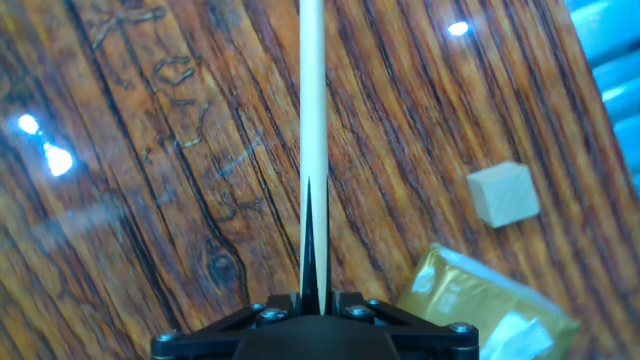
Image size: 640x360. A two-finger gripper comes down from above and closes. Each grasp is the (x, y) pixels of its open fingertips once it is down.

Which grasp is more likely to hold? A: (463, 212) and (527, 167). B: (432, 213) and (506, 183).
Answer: A

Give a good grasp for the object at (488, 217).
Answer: [[457, 203], [534, 177]]

